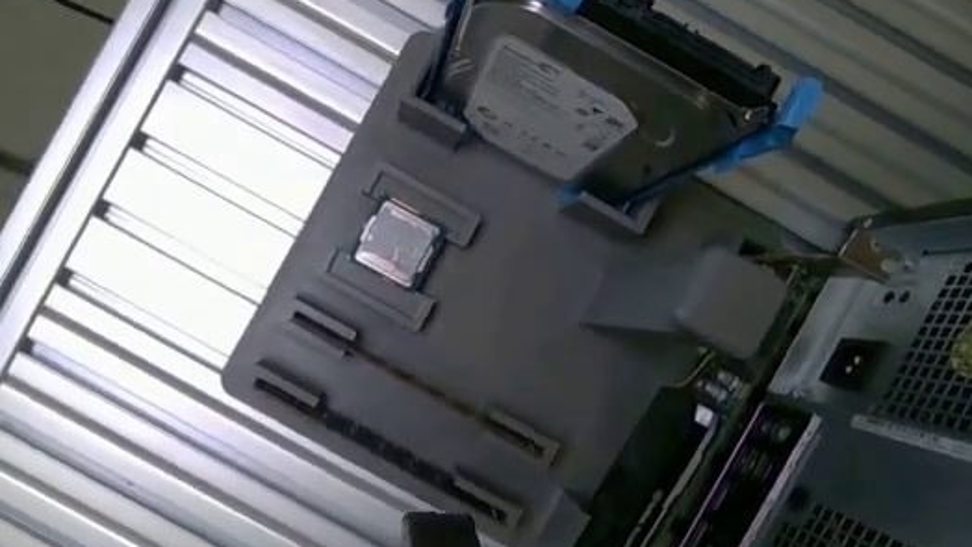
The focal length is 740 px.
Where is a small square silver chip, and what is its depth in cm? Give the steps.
Location: (399, 241)
Edge pixels: (366, 226), (430, 261)
Apparent size = sqrt((430 - 366)**2 + (261 - 226)**2) = 73 px
Physical size ~ 3.4 cm
Depth = focal length * physical size / apparent size = 740 * 3.4 / 73 = 34.5 cm
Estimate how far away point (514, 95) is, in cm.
28.6
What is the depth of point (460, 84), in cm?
30.4
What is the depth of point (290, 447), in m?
0.369
